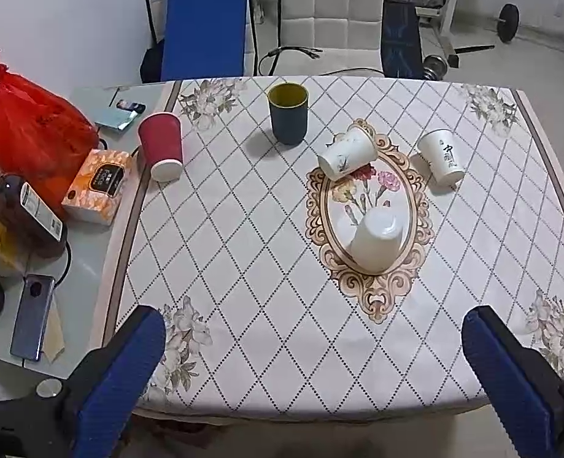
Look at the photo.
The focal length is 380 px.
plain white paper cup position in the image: (x=375, y=240)
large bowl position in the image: not in this picture
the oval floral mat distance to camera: 61.5 cm
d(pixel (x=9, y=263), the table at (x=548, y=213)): 103.1 cm
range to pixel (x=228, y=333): 54.4 cm
